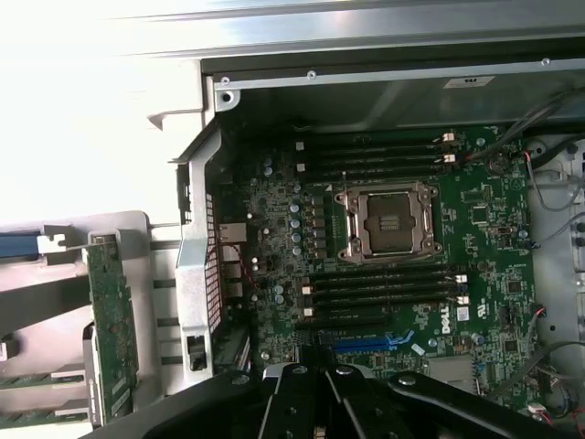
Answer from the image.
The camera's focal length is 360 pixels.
Camera-to-square metal socket at 388,223 range in centimeters? Just the number.
35.0
From where the camera is, is the point at 278,92 the more distant one compared to the point at 188,310? (Y/N)
Y.
The point at 296,315 — depth in centimeters? Just the number.
34.9
From the camera, how far is the point at 227,262 in centimeters? Just the number.
33.2
If I'm looking through this camera, how far away is the point at 276,194 in centimeters? Just the number.
35.2
